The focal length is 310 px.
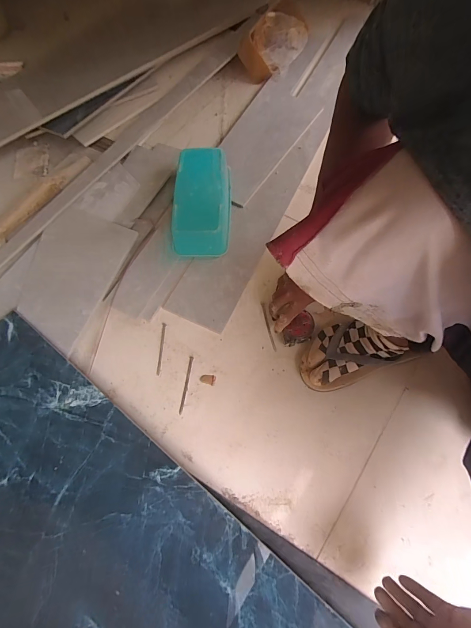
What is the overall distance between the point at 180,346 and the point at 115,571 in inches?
14.23

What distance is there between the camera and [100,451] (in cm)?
51.7

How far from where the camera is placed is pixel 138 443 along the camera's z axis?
522 mm

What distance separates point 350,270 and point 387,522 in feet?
1.637

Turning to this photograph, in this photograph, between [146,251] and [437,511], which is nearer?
[437,511]

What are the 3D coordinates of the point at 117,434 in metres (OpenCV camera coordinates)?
(-0.201, 0.205, 0.528)

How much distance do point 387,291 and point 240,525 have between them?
43.0cm

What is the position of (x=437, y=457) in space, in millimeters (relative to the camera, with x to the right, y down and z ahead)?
(349, 248, 536)

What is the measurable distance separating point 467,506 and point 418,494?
71mm

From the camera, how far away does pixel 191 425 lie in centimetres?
56.7

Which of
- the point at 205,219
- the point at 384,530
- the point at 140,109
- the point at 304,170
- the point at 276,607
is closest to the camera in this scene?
the point at 276,607

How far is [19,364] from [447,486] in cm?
78.8

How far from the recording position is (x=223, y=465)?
0.541m

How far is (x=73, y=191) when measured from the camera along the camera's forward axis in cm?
75.7

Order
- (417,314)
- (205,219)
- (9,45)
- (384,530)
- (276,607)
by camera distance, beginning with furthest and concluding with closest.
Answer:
1. (9,45)
2. (205,219)
3. (384,530)
4. (276,607)
5. (417,314)

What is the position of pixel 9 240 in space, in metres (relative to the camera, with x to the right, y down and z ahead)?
(-0.509, -0.166, 0.698)

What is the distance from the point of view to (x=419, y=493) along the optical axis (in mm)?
518

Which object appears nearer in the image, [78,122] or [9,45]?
[78,122]

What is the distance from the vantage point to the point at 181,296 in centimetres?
66.7

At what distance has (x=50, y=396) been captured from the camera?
55.9cm

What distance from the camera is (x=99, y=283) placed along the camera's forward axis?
26.44 inches

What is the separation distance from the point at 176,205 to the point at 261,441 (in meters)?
0.499

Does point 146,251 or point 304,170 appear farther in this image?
point 304,170
